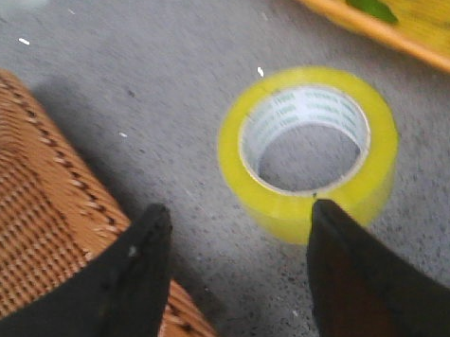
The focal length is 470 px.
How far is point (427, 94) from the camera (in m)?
0.331
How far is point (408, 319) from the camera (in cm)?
6.2
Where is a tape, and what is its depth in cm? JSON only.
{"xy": [295, 97], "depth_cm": 31.8}
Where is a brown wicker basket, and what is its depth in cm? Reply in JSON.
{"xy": [23, 214], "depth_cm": 34.3}
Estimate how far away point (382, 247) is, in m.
0.088
